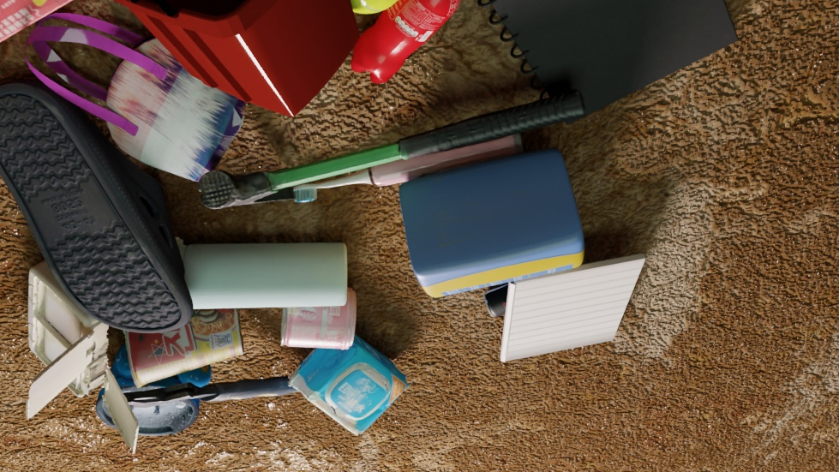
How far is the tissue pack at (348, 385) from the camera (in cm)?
92.6
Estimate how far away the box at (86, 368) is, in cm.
78.4
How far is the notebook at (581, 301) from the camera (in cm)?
89.1
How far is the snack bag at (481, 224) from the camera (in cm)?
77.5
